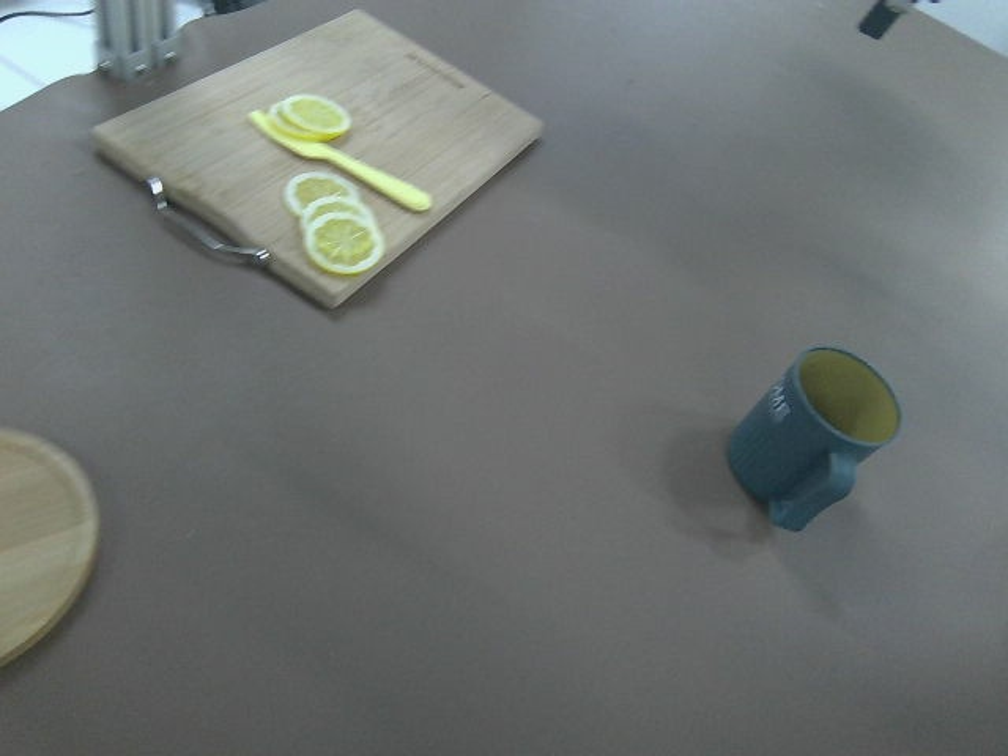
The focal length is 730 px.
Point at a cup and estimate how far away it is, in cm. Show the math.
Pixel: (799, 444)
Edge pixels: (758, 499), (872, 368)
Span in pixels = sqrt((872 - 758)^2 + (499 - 368)^2) = 174 px
Actual span ≈ 12.2 cm
Depth = focal length * actual span / span in pixels = 730 * 12.2 / 174 = 51.2 cm
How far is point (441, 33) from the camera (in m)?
0.824
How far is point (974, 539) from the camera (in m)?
0.580
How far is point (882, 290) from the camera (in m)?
0.756
